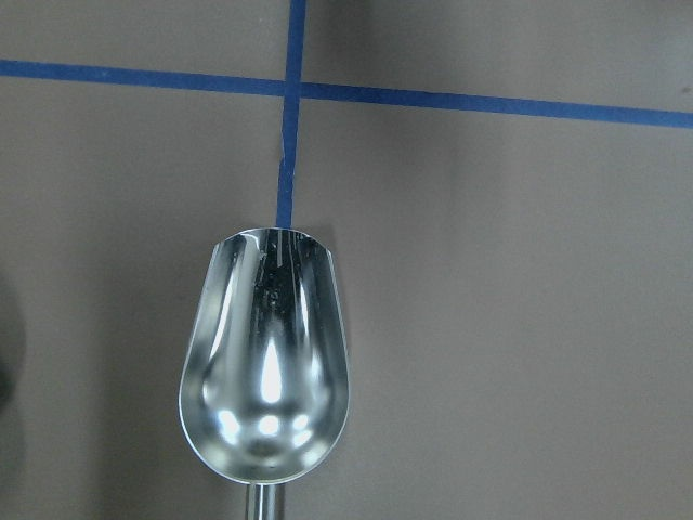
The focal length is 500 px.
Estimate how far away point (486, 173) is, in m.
0.33
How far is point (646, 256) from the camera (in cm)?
33.2
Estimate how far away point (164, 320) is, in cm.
32.2
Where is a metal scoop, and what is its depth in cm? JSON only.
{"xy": [263, 400], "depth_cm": 29.2}
